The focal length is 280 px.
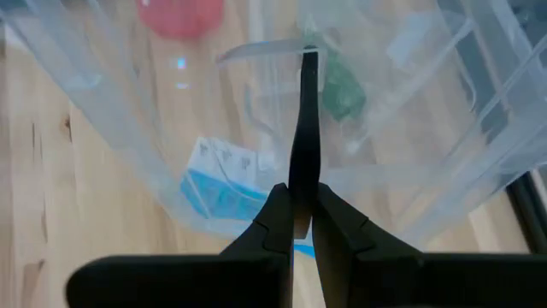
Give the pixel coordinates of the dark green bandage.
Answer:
(343, 90)

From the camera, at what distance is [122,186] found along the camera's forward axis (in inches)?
14.61

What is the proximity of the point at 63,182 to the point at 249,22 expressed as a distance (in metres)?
0.35

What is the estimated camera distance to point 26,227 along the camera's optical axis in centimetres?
36.9

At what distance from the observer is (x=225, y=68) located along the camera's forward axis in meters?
0.41

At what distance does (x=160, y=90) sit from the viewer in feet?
1.31

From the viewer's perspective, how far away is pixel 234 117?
0.40m

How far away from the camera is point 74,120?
0.39 metres

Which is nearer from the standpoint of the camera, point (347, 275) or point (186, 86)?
point (347, 275)

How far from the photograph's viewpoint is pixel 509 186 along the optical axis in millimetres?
341

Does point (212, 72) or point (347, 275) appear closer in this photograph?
point (347, 275)

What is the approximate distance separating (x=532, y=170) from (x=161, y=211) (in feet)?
1.54

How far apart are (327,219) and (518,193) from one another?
1.263 ft

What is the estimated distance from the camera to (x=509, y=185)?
0.34m

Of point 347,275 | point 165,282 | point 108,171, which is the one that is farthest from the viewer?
point 108,171

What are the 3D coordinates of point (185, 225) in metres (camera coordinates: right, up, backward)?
(-0.112, -0.093, -0.356)

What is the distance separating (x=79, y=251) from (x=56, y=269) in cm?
3.6

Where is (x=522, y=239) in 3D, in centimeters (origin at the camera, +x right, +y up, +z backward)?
(30.0, -10.4, -33.0)

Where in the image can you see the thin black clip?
(305,128)
